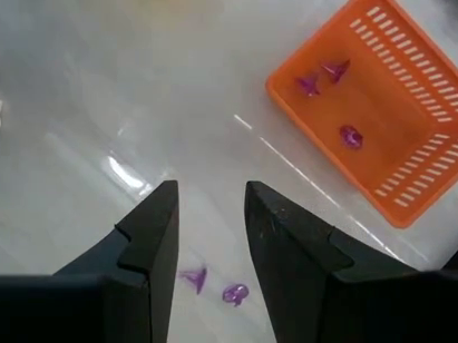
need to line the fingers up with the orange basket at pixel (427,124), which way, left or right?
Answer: Right.
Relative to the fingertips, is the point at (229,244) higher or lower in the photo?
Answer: Lower.
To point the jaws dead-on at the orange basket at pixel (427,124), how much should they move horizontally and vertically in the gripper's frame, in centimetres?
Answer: Right 20.3 cm, down 4.1 cm.
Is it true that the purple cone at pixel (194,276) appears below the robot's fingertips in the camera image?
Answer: Yes.
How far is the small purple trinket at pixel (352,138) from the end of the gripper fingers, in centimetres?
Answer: 25.1 cm.
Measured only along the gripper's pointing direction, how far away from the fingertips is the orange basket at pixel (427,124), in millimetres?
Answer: 208 mm.
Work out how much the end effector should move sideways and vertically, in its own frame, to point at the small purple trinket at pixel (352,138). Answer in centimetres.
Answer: Right 13.7 cm, down 5.4 cm.
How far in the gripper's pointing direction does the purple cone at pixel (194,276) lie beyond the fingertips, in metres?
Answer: 0.168 m.
